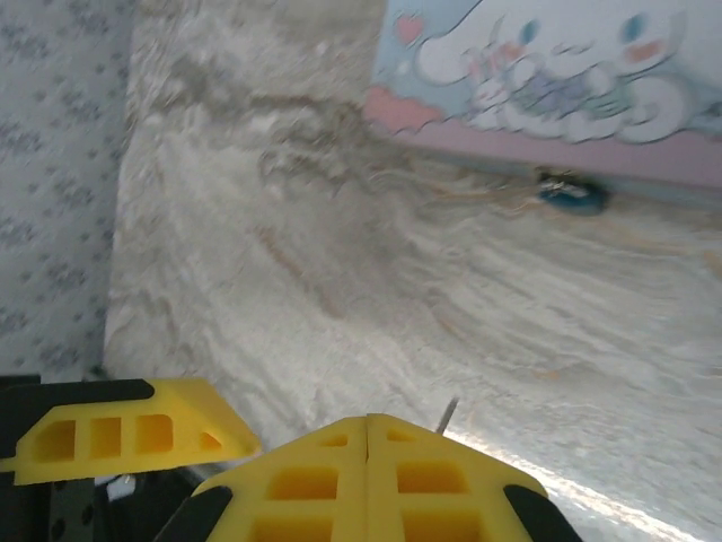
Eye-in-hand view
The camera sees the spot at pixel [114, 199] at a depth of 636 millimetres.
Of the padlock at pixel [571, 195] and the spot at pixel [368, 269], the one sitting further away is the spot at pixel [368, 269].
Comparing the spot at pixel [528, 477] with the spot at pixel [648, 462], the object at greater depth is the spot at pixel [648, 462].
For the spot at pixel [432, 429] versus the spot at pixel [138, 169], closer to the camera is the spot at pixel [432, 429].
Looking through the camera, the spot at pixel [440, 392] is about 266 millimetres away.
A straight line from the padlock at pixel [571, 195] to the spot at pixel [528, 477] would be 157 millimetres long.
